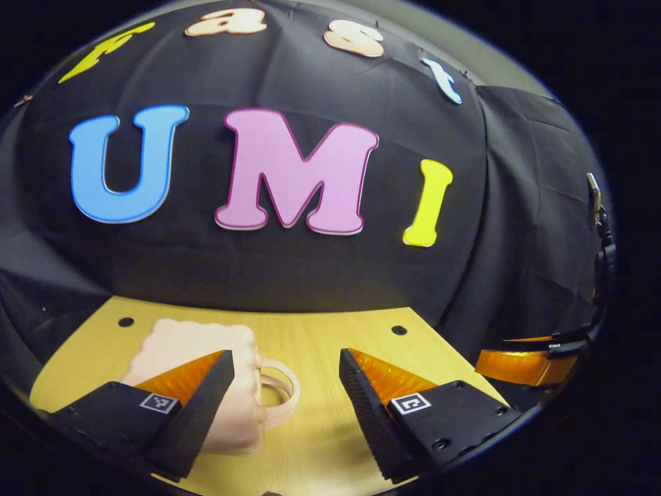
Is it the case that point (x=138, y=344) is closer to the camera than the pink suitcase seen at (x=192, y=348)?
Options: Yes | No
No
